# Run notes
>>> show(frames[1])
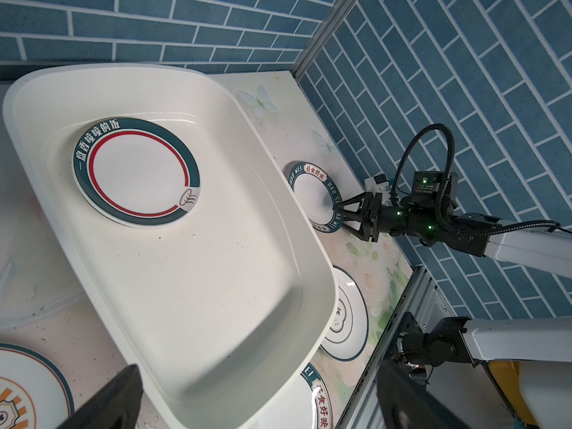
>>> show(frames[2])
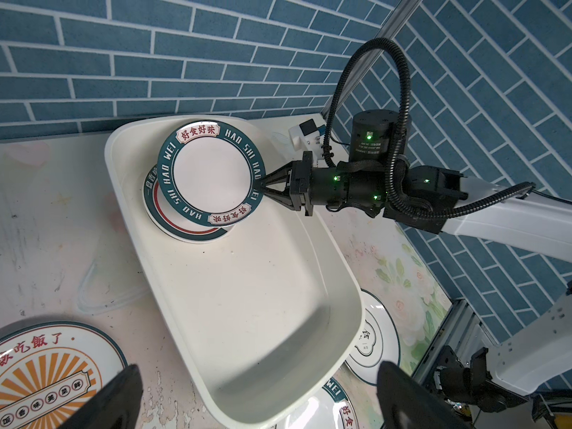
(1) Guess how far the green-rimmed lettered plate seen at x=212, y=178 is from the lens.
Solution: 39.6 cm
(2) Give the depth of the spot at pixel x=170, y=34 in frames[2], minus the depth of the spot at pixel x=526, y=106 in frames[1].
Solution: -19.5 cm
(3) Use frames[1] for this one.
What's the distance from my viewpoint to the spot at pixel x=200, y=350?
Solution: 31.8 cm
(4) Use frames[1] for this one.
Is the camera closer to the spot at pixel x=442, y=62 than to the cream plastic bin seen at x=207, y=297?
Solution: no
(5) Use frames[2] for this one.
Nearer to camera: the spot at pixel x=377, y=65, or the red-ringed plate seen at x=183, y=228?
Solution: the red-ringed plate seen at x=183, y=228
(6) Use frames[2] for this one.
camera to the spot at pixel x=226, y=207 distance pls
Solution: 38.8 cm
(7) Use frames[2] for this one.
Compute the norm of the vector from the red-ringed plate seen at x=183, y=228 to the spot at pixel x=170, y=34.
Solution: 30.2 cm
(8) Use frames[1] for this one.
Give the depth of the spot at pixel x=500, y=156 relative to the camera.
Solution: 64.6 cm
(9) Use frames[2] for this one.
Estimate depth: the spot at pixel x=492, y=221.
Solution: 30.9 cm
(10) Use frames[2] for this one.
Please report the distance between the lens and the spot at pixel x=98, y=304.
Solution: 30.6 cm
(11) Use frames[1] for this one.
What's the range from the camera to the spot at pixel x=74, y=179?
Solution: 28.6 cm
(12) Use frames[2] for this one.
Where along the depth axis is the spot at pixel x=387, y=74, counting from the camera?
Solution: 80.2 cm
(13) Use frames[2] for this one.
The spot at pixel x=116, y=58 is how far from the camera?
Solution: 37.7 cm
